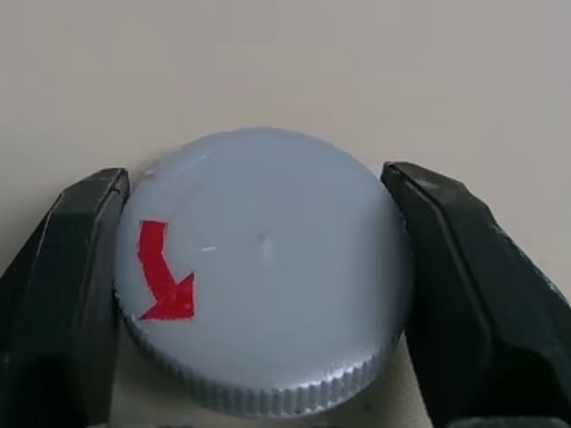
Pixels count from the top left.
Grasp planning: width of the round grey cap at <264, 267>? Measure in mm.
46 mm
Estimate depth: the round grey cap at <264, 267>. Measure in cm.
10 cm
